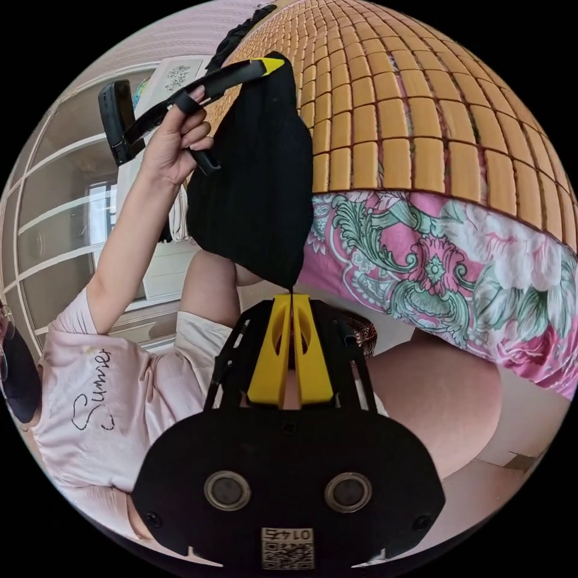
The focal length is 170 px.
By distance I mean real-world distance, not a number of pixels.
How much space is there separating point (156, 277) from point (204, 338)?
3.932 feet

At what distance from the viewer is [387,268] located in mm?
104

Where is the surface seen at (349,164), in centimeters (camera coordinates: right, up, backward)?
(4.3, 9.5, -9.7)

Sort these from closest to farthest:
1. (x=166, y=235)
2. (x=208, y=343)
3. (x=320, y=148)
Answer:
(x=320, y=148) < (x=208, y=343) < (x=166, y=235)

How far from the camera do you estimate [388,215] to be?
9.1cm

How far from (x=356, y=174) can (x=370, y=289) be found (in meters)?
0.09

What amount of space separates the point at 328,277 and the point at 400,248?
0.246ft

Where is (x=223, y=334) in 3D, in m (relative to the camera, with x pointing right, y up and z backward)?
(-0.132, -0.078, -0.311)

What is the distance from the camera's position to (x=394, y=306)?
0.386ft

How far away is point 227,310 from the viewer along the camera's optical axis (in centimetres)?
36.7

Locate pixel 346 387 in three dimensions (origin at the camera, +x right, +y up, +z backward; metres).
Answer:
(0.022, -0.037, -0.059)

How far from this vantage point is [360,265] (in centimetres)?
12.1

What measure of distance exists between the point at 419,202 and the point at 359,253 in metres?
0.06

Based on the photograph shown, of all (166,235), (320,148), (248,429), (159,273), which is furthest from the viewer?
(159,273)

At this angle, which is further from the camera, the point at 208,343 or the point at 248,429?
the point at 208,343

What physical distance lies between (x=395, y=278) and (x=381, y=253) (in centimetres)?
2.0

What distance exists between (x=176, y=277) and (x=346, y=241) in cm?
143.6

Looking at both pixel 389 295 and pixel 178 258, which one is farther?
pixel 178 258

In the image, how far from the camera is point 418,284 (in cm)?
8.9

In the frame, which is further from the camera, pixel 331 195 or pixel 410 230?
pixel 331 195

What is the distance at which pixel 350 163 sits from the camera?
9.7 centimetres

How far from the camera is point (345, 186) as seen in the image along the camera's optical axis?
0.10 meters

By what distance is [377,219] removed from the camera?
0.10 m
